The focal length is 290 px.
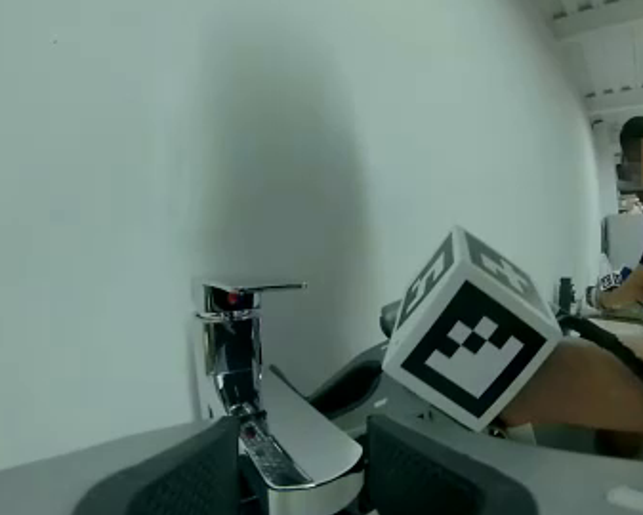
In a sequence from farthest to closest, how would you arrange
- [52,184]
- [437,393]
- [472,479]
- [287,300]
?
1. [287,300]
2. [52,184]
3. [437,393]
4. [472,479]

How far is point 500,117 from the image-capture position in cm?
64.4

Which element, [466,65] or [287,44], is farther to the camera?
[466,65]

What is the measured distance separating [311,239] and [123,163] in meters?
0.186

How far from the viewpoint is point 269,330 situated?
263 millimetres

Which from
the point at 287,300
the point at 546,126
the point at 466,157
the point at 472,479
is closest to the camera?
the point at 472,479

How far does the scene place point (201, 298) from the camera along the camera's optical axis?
0.166m

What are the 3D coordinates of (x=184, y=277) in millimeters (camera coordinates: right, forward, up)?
(-111, 217, -15)

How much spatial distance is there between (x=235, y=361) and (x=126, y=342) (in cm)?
9.8

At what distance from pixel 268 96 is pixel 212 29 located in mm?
88

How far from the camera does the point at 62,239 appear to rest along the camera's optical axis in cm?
16.1

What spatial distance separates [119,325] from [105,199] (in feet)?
0.318

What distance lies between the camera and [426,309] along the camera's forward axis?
121 millimetres

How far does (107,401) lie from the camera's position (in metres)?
0.171

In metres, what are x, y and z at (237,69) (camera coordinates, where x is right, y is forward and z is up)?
(-0.078, 0.250, 0.186)

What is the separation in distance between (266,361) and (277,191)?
0.539 ft

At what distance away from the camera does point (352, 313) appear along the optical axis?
1.058ft

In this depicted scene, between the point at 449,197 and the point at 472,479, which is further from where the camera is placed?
the point at 449,197

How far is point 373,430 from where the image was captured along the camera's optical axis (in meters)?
0.084

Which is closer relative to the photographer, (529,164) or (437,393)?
(437,393)

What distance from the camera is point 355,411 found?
16.8 cm

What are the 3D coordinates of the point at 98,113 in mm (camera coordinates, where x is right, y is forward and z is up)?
(-171, 177, 117)

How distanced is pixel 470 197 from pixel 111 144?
538 mm
